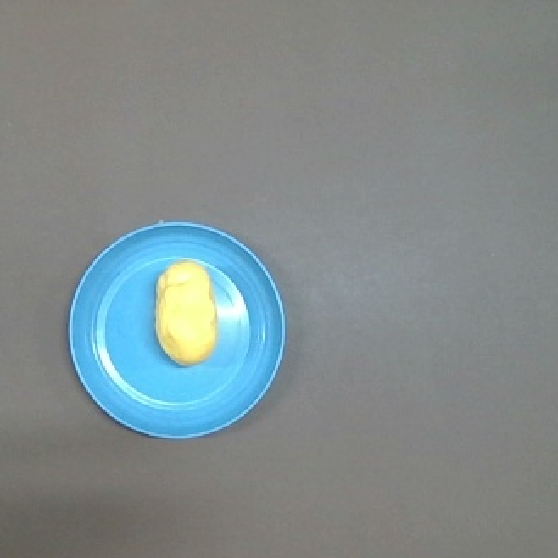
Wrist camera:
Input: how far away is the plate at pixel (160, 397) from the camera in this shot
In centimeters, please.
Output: 61.3 cm
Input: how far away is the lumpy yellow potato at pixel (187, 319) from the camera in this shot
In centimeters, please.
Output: 56.1 cm
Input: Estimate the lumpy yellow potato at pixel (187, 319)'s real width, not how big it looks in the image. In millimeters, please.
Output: 51 mm
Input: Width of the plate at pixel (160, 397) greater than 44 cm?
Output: No
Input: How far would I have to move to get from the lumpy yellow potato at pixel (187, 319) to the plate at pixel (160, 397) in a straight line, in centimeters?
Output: 9.2 cm
